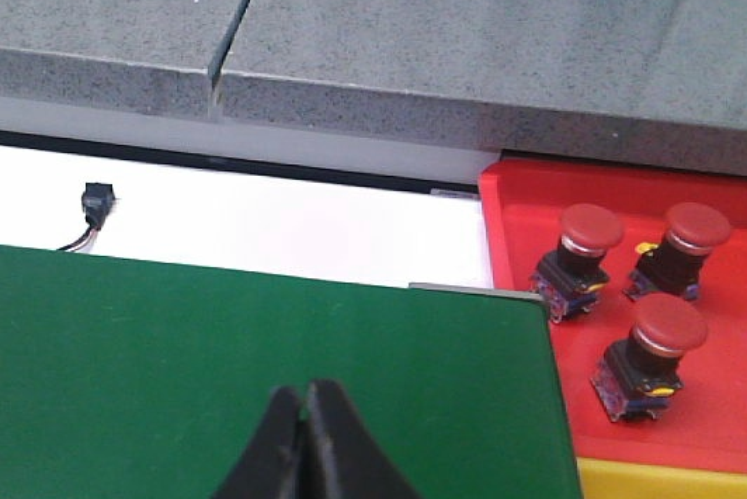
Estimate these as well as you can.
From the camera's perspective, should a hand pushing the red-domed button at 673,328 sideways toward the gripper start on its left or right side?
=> right
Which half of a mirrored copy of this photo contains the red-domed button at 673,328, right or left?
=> left
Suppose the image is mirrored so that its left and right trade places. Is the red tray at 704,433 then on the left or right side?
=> left
